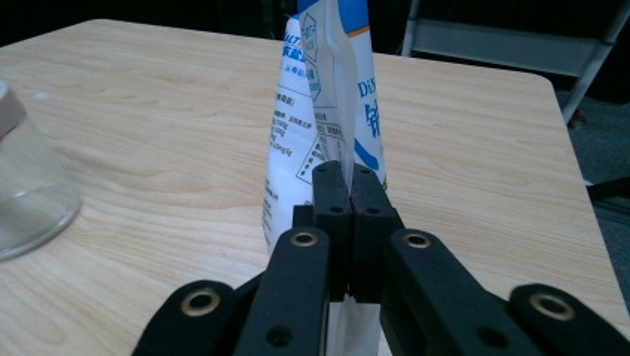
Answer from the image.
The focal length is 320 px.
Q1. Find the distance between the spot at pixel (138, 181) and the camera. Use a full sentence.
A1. Looking through the camera, the spot at pixel (138, 181) is about 26.4 centimetres away.

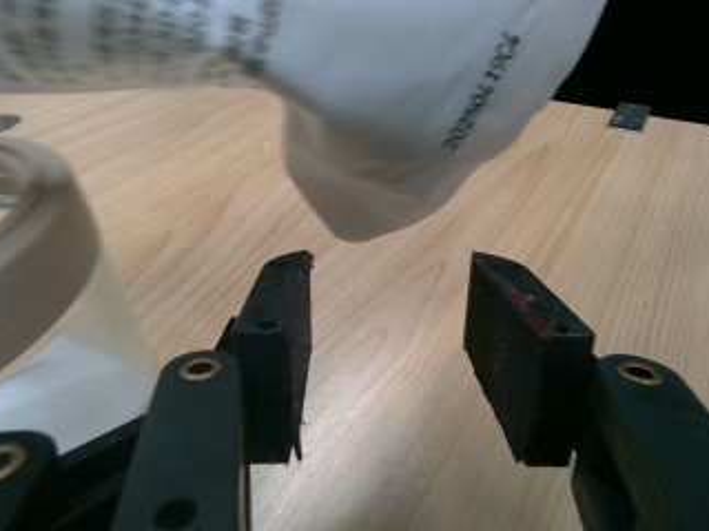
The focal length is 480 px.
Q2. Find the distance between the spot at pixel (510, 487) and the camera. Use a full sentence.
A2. Looking through the camera, the spot at pixel (510, 487) is about 13.6 centimetres away.

